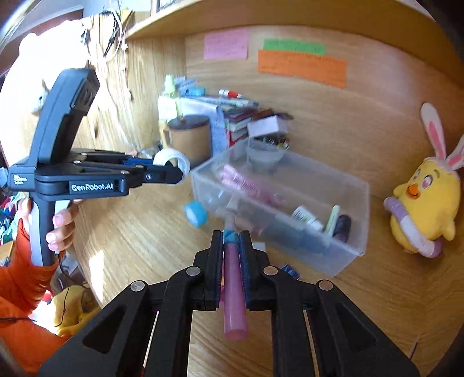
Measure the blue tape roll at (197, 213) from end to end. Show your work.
Physical size ≈ 4.0 cm
Endpoints: (189, 202), (203, 225)
Size in the image = sqrt((203 - 189)^2 + (225 - 202)^2) = 27 px
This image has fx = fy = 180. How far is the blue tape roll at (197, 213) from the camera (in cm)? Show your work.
Distance from the camera = focal length * physical size / size in the image = 180 * 4.0 / 27 = 26.7 cm
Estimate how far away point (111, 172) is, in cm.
11.1
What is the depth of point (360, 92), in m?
0.243
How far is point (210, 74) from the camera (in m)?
0.444
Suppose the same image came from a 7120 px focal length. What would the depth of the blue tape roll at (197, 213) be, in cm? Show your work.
Distance from the camera = focal length * physical size / size in the image = 7120 * 4.0 / 27 = 1054.8 cm
